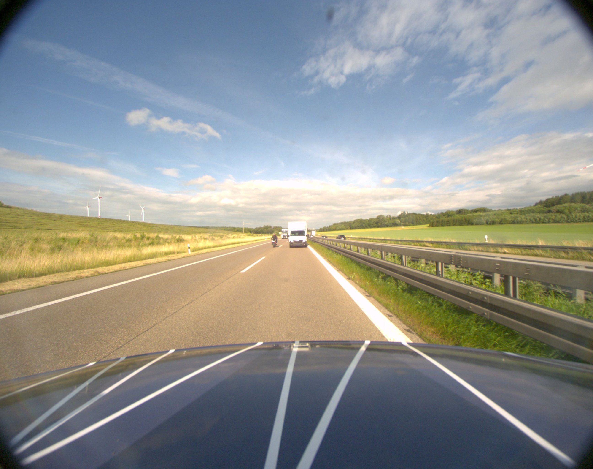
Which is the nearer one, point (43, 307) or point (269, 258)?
point (43, 307)

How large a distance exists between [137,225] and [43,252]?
5479cm

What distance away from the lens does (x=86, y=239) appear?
83.5 ft

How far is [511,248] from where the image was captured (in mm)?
15859

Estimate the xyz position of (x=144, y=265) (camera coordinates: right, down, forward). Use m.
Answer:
(-9.43, 1.80, 12.85)

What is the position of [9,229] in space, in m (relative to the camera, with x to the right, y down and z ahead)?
(-39.39, -0.96, 28.41)

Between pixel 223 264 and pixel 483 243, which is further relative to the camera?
pixel 483 243

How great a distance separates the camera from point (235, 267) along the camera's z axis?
10756mm

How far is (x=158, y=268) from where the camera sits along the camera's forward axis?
39.3 feet

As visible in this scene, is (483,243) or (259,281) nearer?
(259,281)

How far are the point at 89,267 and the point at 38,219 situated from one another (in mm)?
47568

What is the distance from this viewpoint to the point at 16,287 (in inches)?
329

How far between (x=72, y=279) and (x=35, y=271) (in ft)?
10.8

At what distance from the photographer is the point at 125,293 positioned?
6495mm

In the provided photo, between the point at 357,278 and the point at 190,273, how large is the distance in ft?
24.5

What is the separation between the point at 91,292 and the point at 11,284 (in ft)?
18.8

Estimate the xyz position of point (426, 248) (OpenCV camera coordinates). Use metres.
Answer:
(14.35, 1.31, 23.25)

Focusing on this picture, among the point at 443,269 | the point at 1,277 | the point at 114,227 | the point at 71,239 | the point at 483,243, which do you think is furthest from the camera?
the point at 114,227

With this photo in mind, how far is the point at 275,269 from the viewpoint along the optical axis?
9969 millimetres

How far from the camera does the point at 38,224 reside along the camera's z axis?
3613 cm

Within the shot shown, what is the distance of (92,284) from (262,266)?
6.73 meters

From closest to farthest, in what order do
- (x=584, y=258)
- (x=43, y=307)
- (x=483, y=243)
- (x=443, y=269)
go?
1. (x=443, y=269)
2. (x=43, y=307)
3. (x=584, y=258)
4. (x=483, y=243)

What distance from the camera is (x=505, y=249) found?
16.2m
